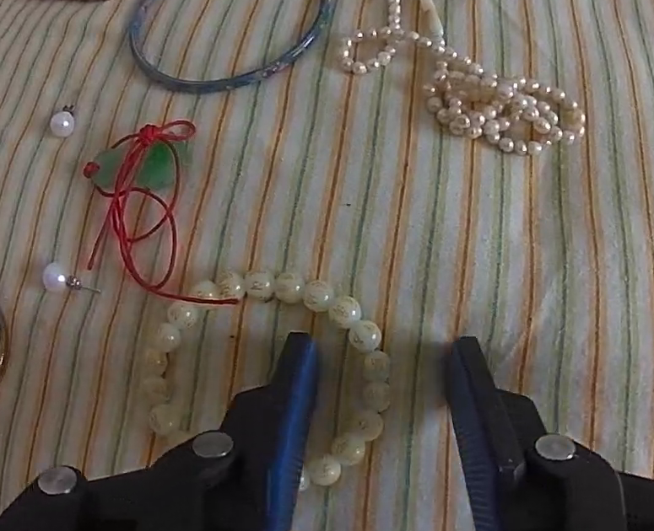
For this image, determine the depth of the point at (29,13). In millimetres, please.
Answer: The z-distance from the camera to the point at (29,13) is 173 mm.
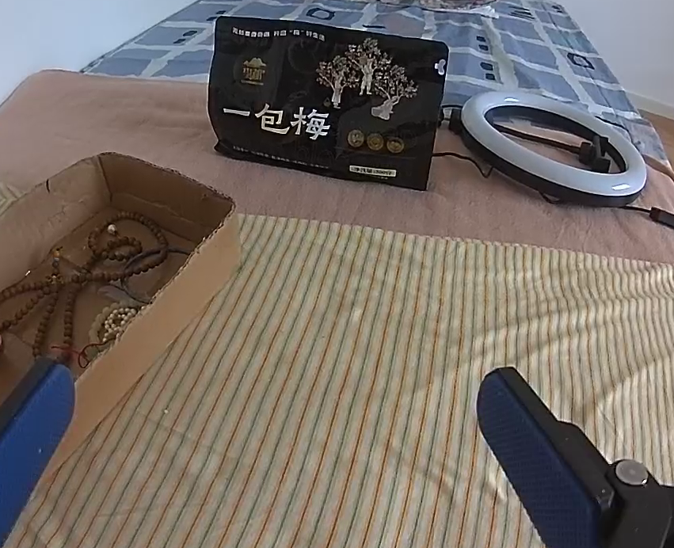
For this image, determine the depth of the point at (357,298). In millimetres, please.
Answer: The z-distance from the camera to the point at (357,298) is 378 mm.
